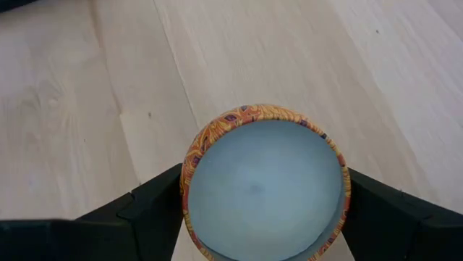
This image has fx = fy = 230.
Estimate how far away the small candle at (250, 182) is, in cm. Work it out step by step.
True size ≈ 5.9 cm
Opposite edges: (180, 182), (350, 182)
Apparent size = 350 - 180 = 170 px
Distance from the camera = focal length * true size / apparent size = 230 * 5.9 / 170 = 8.0 cm
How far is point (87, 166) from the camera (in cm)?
28.3
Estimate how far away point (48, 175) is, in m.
0.28
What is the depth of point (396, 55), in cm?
14.0
